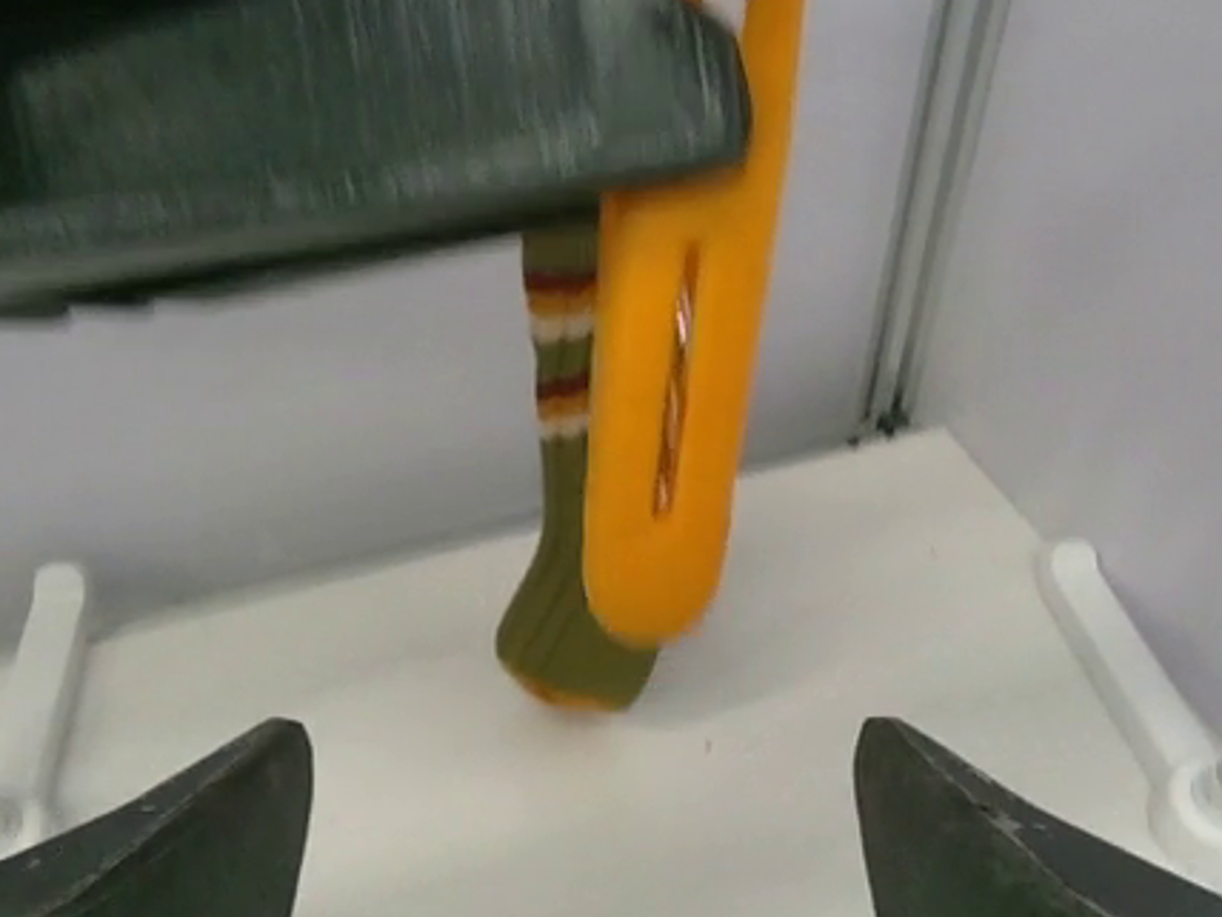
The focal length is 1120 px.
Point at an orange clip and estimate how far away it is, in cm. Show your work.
Pixel: (683, 249)
Opposite edges: (600, 287), (763, 312)
Span in the image = sqrt((763 - 600)^2 + (312 - 287)^2) = 165 px
True span ≈ 1.6 cm
Depth = focal length * true span / span in the image = 1120 * 1.6 / 165 = 10.9 cm
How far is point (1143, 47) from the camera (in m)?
0.54
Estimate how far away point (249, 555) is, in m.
0.74
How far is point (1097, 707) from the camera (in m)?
0.62
